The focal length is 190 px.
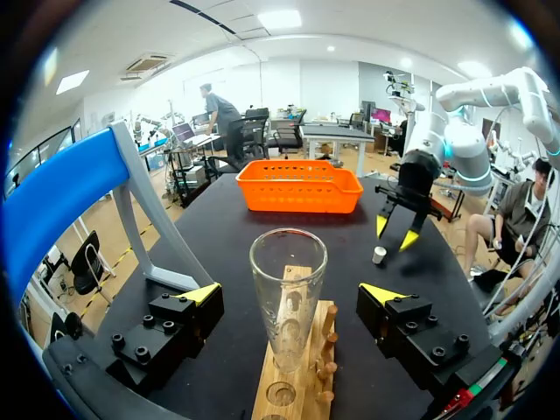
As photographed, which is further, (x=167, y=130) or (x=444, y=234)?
(x=167, y=130)

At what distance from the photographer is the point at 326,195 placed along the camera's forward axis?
405mm

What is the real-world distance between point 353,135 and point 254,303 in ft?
5.720

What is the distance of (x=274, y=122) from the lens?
11.481 feet

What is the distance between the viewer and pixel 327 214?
438 mm

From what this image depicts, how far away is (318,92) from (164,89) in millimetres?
4522

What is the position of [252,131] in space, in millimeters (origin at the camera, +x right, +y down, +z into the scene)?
(-439, -1053, 2034)

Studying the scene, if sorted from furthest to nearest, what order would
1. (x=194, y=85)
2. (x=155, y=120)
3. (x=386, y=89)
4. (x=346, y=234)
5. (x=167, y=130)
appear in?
(x=194, y=85) > (x=386, y=89) > (x=167, y=130) > (x=155, y=120) > (x=346, y=234)

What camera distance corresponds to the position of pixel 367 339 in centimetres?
19.5

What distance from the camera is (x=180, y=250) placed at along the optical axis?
0.207 m

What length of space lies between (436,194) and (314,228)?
2993 millimetres

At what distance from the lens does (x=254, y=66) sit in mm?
3689

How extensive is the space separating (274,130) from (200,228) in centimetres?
365.4

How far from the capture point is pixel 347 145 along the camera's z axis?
4439 millimetres

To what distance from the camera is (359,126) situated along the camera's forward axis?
4.074 metres

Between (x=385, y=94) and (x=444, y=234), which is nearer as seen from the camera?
(x=444, y=234)

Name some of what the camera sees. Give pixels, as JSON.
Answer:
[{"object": "clear glass test tube", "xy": [288, 294]}]

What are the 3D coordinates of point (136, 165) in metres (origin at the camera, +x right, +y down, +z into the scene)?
(-0.168, -0.059, 0.147)
